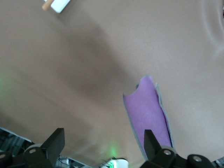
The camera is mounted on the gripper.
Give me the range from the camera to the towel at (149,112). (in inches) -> About 10.3 inches
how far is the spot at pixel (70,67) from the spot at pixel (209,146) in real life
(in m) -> About 1.193 metres
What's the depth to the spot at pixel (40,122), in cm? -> About 72.5 centimetres
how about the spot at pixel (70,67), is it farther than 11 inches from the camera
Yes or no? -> Yes
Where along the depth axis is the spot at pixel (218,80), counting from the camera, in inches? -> About 28.1 inches
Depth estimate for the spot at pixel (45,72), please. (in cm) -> About 58.3 centimetres
